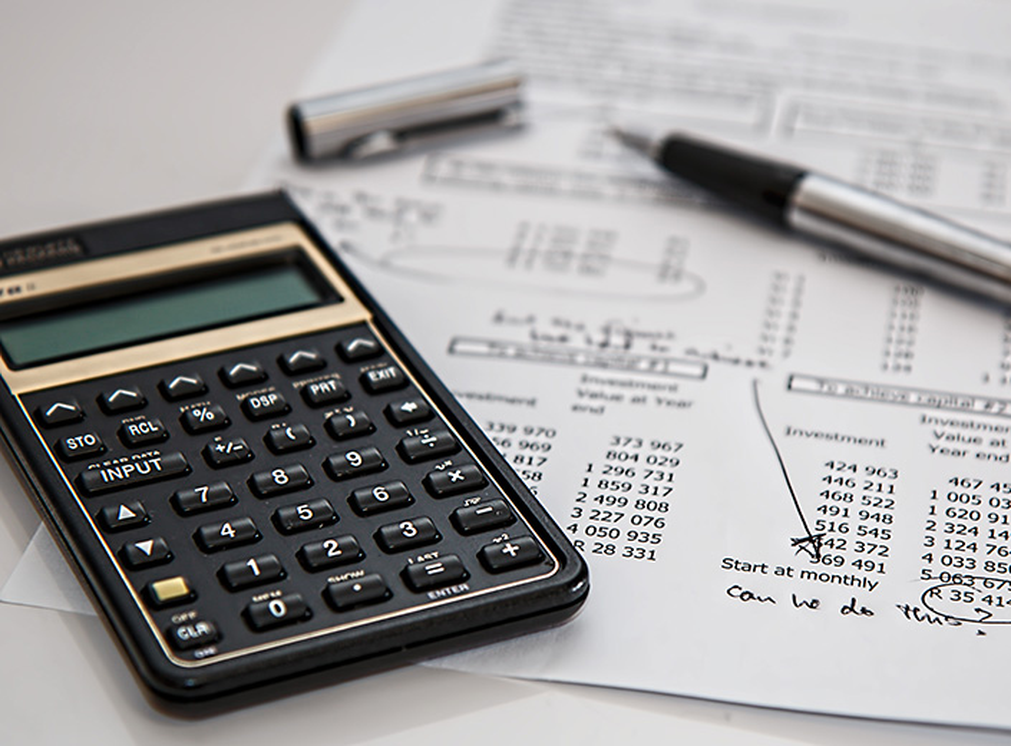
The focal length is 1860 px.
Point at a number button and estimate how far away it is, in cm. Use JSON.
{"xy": [304, 517], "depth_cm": 34.9}
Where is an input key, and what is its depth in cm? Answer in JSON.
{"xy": [132, 472], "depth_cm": 35.6}
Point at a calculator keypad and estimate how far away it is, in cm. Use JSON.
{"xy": [281, 492], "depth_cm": 35.6}
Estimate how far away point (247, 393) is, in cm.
37.7
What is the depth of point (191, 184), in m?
0.481
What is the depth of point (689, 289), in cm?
44.6
